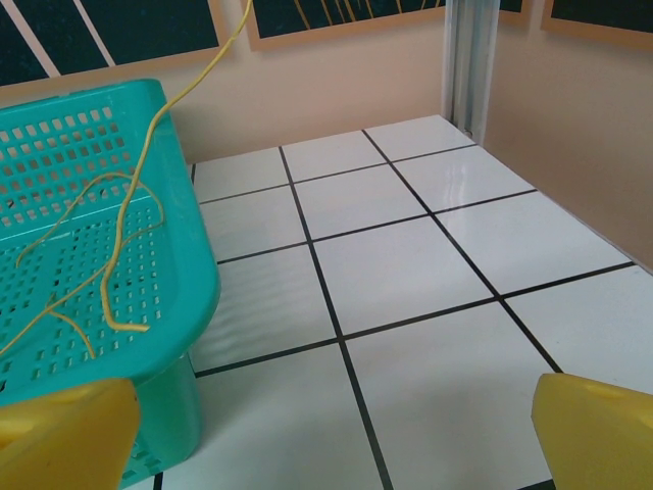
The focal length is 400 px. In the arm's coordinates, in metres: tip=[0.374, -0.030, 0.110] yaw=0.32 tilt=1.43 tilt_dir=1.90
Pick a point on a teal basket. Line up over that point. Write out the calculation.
Teal basket: at (59, 142)
Spot straight below the gripper: below the picture
Error right in the picture ≈ -0.244 m
Error up in the picture ≈ 0.293 m
Picture right, in the arm's axes = (cos(yaw), sin(yaw)) = (cos(0.32), sin(0.32)) = (0.949, 0.315)
Picture up, in the arm's axes = (-sin(yaw), cos(yaw)) = (-0.315, 0.949)
Move = error right × picture right + error up × picture up = -0.244 × (0.949, 0.315) + 0.293 × (-0.315, 0.949) = (-0.324, 0.201) m
Goal = tip + move = (0.374, -0.030) + (-0.324, 0.201) = (0.050, 0.171) m
Length of the move = √((-0.324)² + 0.201²) = 0.381 m
Lined up before the move (within 0.02 m)? 0.381 ≥ 0.02, so no
